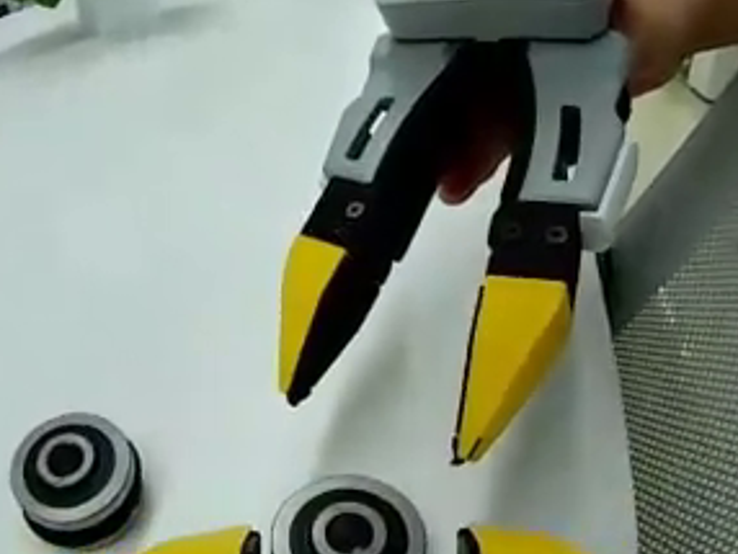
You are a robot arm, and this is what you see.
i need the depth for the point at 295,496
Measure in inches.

Approx. 5.5 in.

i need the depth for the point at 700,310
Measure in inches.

Approx. 8.6 in.

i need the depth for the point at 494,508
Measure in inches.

Approx. 6.2 in.

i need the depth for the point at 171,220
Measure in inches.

Approx. 11.0 in.

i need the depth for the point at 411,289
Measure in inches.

Approx. 9.7 in.

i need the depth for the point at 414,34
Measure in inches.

Approx. 6.8 in.

